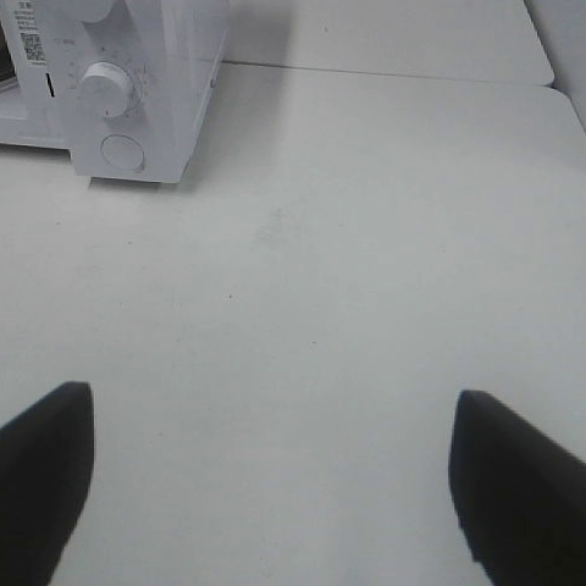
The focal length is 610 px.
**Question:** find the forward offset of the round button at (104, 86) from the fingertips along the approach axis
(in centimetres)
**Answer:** Looks like 36.8 centimetres.

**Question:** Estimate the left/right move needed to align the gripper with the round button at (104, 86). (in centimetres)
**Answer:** 12.1 centimetres to the left.

